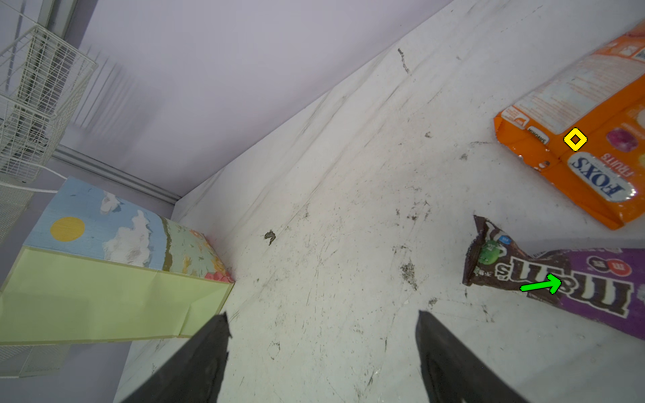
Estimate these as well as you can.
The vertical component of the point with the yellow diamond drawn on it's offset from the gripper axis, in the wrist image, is 41 millimeters up.
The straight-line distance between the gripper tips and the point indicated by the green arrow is 185 millimeters.
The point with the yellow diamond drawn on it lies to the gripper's right.
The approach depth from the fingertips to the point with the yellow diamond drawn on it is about 123 millimeters.
